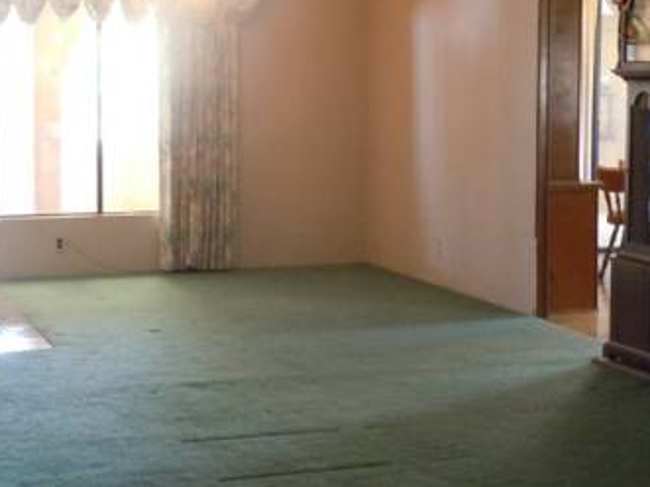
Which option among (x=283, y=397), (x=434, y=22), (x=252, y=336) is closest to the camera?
(x=283, y=397)

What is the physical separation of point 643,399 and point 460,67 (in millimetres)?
3079

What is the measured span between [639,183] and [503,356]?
43.3 inches

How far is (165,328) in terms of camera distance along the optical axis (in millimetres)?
6970

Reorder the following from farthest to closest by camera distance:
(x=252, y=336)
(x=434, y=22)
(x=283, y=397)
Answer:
1. (x=434, y=22)
2. (x=252, y=336)
3. (x=283, y=397)

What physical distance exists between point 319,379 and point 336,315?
161 centimetres

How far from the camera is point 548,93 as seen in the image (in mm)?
7253

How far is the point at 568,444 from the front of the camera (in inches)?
196

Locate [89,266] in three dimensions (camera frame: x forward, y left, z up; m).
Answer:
(8.86, 1.69, -0.16)

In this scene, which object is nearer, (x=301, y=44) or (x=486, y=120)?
(x=486, y=120)

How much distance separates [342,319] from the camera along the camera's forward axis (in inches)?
290

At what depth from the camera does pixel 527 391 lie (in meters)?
5.76

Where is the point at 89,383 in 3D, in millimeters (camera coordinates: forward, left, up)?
(5722, 1085, -645)

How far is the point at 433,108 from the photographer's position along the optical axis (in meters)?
8.51

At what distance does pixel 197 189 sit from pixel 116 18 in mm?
1378

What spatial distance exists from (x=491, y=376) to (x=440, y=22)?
10.2 feet

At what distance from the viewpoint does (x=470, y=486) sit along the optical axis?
14.6ft

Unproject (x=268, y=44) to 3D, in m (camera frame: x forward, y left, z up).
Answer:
(9.17, 0.42, 1.48)

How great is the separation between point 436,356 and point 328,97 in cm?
344

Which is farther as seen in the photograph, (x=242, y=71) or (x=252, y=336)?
(x=242, y=71)

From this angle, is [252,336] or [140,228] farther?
[140,228]

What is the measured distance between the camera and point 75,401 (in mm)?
5415

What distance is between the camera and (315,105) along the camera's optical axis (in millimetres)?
9361
